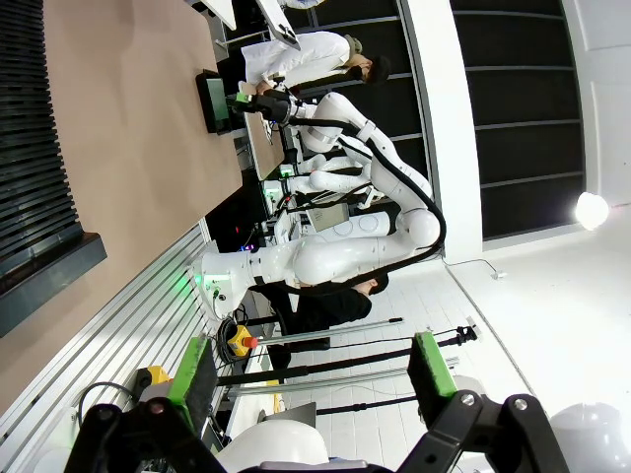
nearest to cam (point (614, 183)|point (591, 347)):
point (591, 347)
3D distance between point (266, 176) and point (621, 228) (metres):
5.8
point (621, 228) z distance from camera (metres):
4.4
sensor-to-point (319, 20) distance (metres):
4.2
